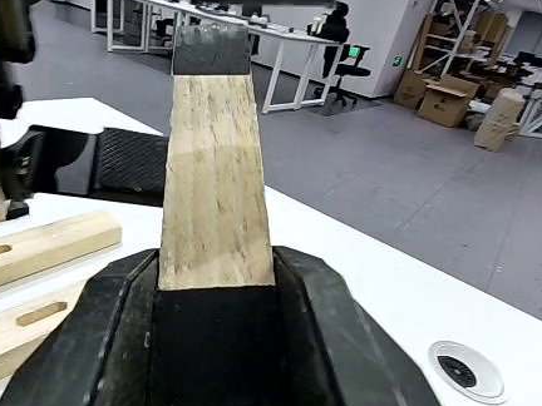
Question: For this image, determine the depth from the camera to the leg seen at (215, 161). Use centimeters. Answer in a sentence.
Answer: The leg seen at (215, 161) lies at roughly 10.9 cm from the camera.

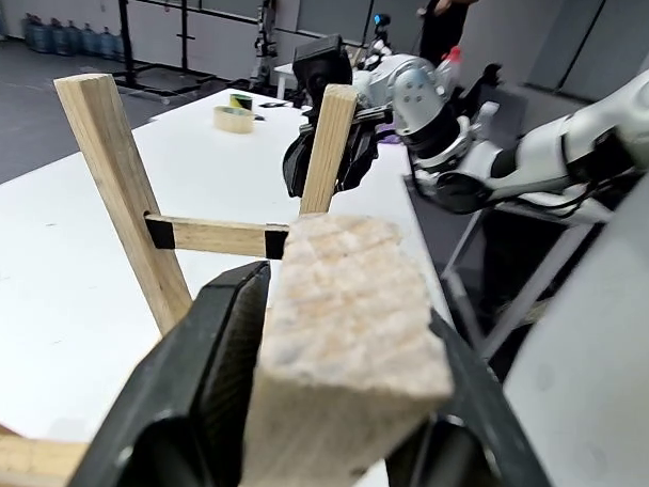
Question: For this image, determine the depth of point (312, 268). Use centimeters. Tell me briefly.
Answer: Point (312, 268) lies at roughly 6.8 cm from the camera.

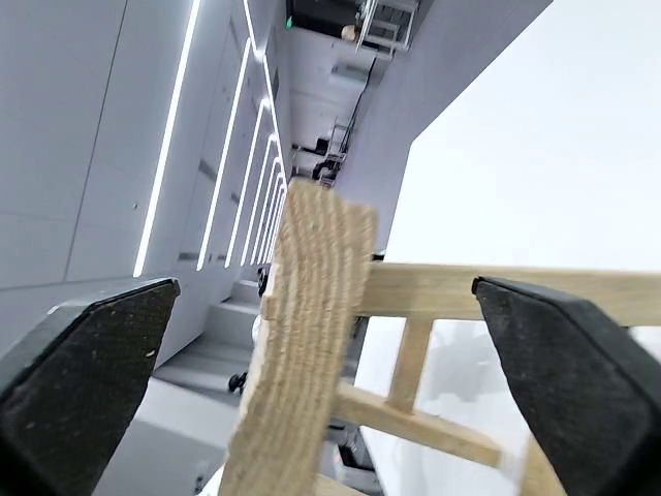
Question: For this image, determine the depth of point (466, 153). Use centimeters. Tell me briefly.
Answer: Point (466, 153) lies at roughly 51.1 cm from the camera.

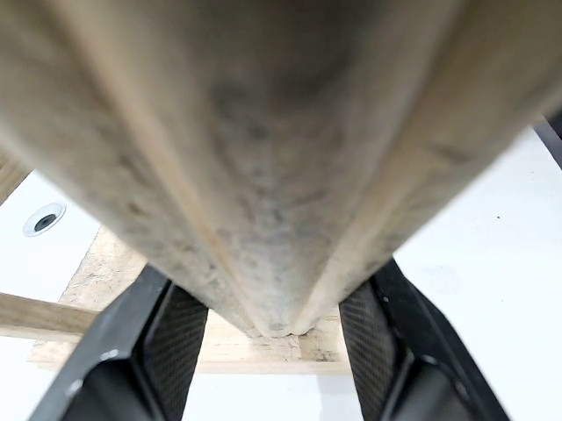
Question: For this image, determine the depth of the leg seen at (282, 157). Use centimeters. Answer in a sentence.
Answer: The leg seen at (282, 157) lies at roughly 3.4 cm from the camera.

